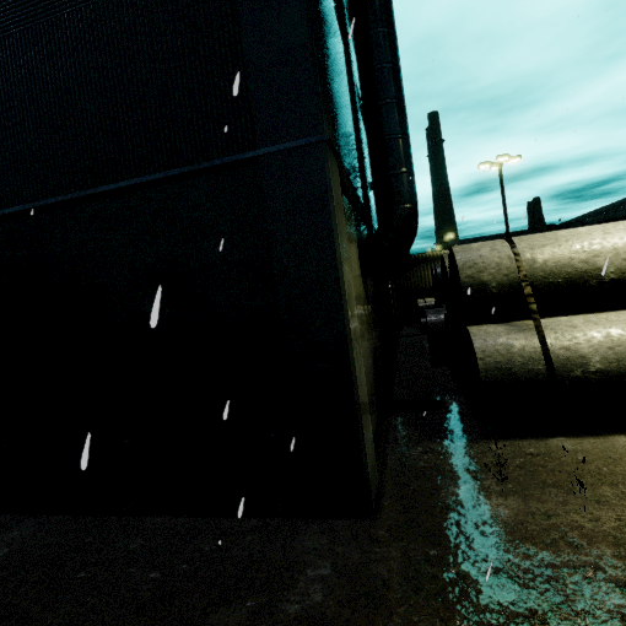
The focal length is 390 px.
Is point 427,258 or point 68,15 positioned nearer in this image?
point 68,15

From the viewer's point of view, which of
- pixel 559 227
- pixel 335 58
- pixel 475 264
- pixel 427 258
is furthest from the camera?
pixel 559 227

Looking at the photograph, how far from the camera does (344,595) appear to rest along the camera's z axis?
13.2ft

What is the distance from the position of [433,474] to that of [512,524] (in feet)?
5.05

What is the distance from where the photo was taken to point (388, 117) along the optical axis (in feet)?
29.9

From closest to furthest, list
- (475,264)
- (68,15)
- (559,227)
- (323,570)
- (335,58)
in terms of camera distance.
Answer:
1. (323,570)
2. (68,15)
3. (475,264)
4. (335,58)
5. (559,227)

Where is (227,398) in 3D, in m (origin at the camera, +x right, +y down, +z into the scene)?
(-1.33, 1.30, 6.09)

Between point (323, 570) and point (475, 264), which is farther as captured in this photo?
point (475, 264)

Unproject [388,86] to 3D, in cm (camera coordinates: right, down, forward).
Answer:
(175, -532, 907)

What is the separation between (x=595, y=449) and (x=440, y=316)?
793cm

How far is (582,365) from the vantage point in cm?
696

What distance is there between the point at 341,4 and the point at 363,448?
1399cm

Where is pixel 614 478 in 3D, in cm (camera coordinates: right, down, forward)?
(414, 225, 557)

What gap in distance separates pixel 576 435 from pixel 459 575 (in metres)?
4.33

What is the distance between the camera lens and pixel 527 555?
14.1ft

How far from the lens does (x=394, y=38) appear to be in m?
9.15

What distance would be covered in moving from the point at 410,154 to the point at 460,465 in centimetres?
692

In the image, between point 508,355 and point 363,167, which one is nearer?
point 508,355

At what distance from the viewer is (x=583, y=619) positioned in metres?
3.47

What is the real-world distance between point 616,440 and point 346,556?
16.9 feet

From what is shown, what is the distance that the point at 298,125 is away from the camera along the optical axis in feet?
17.1

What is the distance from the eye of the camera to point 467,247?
8.74m

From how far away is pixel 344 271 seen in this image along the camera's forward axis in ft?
17.6
